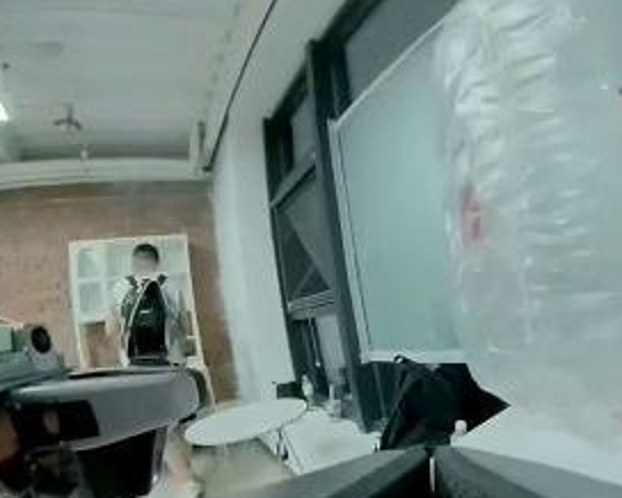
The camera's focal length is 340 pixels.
Determine the distance from the spot at column 232, row 62 to the spot at column 286, row 218.
Options: 21 inches | 50 inches | 32 inches | 77 inches
=> 50 inches
From where this photo was taken, how far away is the spot at column 371, row 71?
Options: 72 inches | 149 inches | 34 inches | 310 inches
=> 72 inches
Roughly how far is the spot at column 428, row 387 from the spot at column 584, row 469 in the actual scene?
Options: 37 inches | 23 inches | 14 inches | 60 inches
=> 37 inches
The spot at column 485, row 186 and the spot at column 286, row 218: how much farther off is the second one?
Options: 98 inches | 34 inches | 57 inches
=> 98 inches
The spot at column 584, row 469 and the spot at column 504, row 448: how much farther off is the second one?
Options: 3 inches | 2 inches | 4 inches
=> 4 inches
How far does the camera sit from the spot at column 232, row 62?
Options: 102 inches | 48 inches | 216 inches
=> 102 inches
What's the depth to the spot at column 428, row 387?
Options: 4 inches | 20 inches | 43 inches | 10 inches
=> 43 inches
What is the Euclidean distance between the spot at column 371, row 71 and the spot at column 485, row 186?
Options: 172 inches | 45 inches | 110 inches | 70 inches
=> 70 inches
